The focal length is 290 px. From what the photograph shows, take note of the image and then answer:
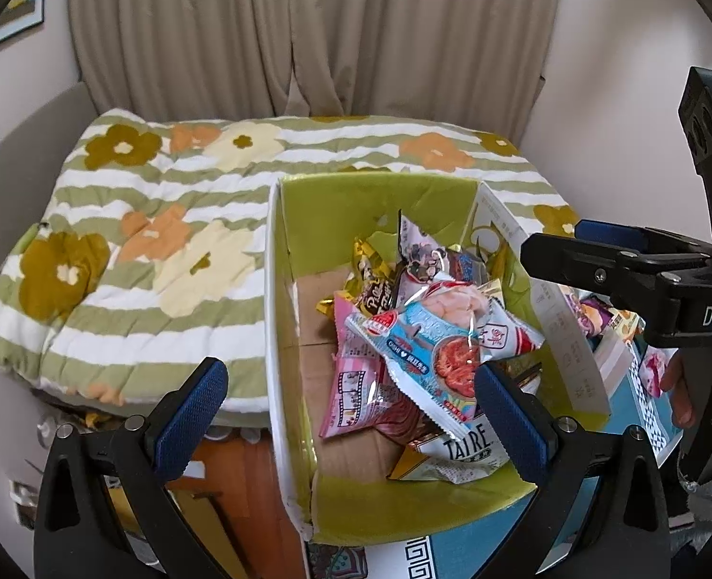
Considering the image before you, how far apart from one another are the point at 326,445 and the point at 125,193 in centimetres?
86.3

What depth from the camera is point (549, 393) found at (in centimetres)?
23.4

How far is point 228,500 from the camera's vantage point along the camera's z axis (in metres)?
0.739

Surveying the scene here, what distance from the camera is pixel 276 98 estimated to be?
40.51 inches

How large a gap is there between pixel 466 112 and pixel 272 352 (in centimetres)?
154.2

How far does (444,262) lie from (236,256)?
0.493 metres

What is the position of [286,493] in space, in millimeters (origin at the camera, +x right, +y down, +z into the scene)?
(-39, 115, 132)

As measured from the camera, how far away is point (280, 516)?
0.743m

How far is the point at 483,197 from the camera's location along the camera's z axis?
0.326 meters

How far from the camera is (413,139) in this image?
1038 millimetres

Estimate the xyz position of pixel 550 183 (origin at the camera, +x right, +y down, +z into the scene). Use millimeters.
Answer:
(960, -514, 1137)

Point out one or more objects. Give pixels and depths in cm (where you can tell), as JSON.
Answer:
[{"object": "green-lined cardboard box", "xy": [300, 282], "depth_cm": 35.9}, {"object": "green-striped flowered quilt", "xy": [152, 224], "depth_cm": 64.2}, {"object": "blue patterned cloth", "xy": [471, 553]}]

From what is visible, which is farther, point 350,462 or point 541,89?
point 541,89

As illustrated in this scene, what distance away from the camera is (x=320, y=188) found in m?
0.297

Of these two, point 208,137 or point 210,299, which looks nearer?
point 210,299

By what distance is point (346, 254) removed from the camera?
14.33 inches

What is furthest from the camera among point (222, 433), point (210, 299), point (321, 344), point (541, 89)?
point (541, 89)

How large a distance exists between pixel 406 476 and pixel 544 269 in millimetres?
225
